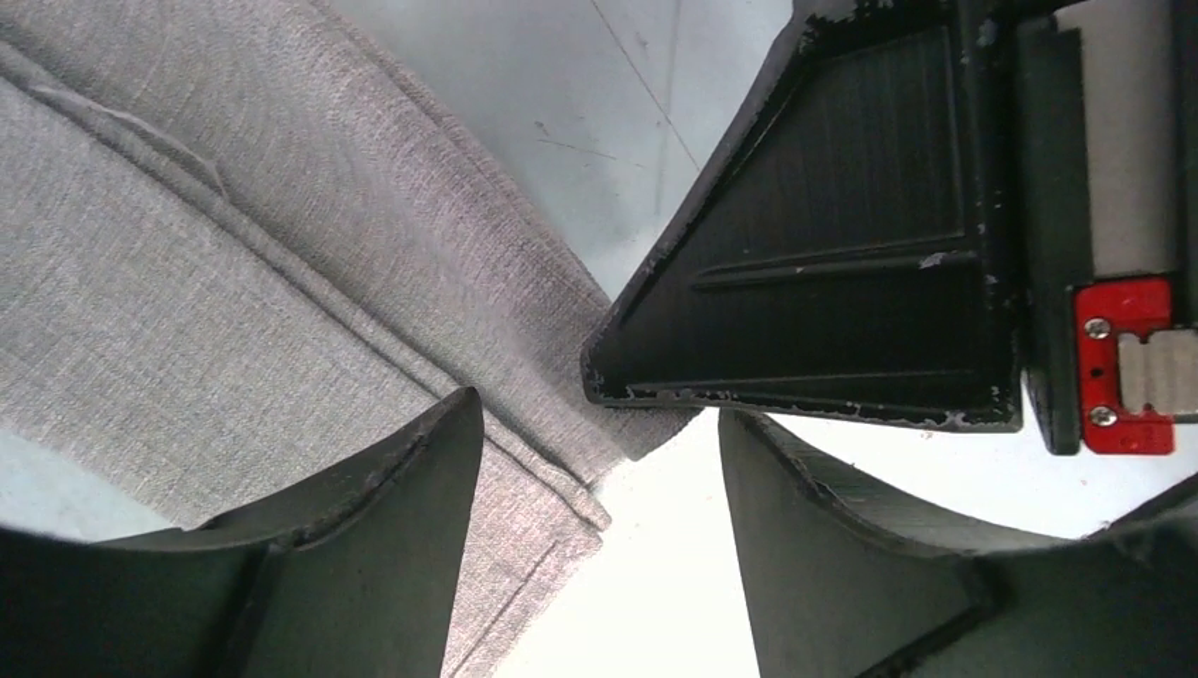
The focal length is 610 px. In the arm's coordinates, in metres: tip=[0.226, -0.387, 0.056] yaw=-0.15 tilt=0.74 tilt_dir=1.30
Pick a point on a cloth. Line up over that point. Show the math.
Cloth: pixel (288, 267)
Where the gripper would land: (583, 382)
Gap right in the image ≈ -0.085 m
Gap up in the image ≈ 0.036 m
Image right, in the arm's axes = (cos(yaw), sin(yaw)) = (cos(-0.15), sin(-0.15)) = (0.989, -0.149)
Image up, in the arm's axes = (-sin(yaw), cos(yaw)) = (0.149, 0.989)
Move = gap right * image right + gap up * image up = -0.085 * (0.989, -0.149) + 0.036 * (0.149, 0.989) = (-0.079, 0.048) m
Target = tip + move = (0.226, -0.387) + (-0.079, 0.048) = (0.147, -0.339) m
Length of the move = sqrt((-0.079)^2 + 0.048^2) = 0.092 m
Lined up before the move (within 0.02 m)? 0.092 >= 0.02, so no
